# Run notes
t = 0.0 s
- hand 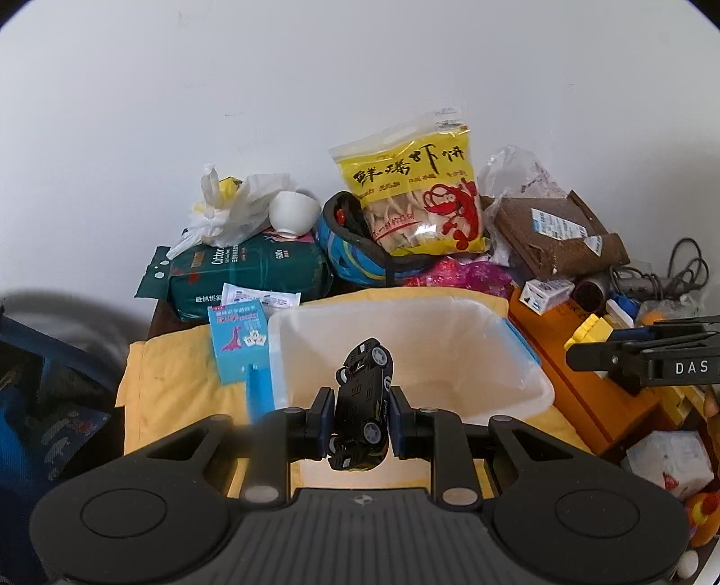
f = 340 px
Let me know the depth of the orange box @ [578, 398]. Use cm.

42.5

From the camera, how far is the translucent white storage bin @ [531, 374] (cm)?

32.5

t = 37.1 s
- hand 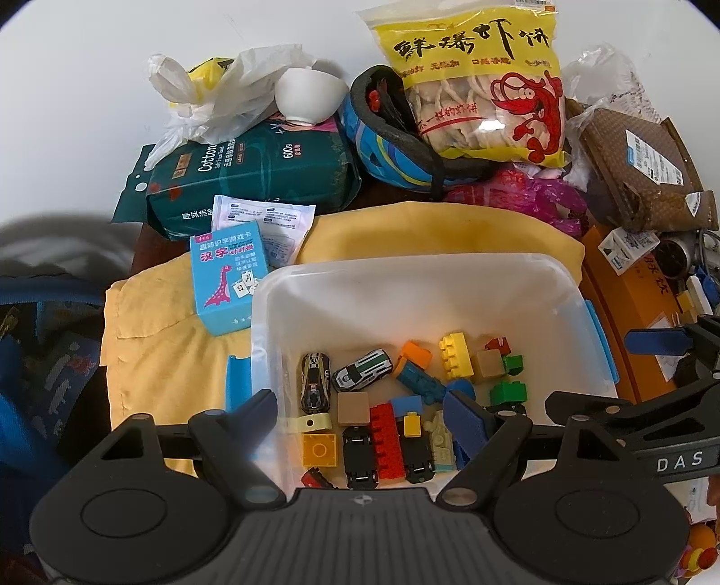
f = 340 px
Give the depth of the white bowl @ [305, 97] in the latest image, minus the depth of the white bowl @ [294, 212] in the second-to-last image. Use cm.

-20.9

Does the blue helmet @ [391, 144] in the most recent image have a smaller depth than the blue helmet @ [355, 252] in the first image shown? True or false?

True

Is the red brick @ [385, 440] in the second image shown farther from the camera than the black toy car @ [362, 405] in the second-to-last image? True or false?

True

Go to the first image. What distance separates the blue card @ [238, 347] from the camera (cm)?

40.7

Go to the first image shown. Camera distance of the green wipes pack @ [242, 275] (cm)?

51.3

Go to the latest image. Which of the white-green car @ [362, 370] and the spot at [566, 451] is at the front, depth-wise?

spot at [566, 451]

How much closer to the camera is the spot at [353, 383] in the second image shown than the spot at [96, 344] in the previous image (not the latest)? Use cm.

38.2

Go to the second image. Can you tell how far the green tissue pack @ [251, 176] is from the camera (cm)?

35.6

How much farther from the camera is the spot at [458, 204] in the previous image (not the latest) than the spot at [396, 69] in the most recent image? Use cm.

17.8

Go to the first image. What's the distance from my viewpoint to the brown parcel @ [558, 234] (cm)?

53.0

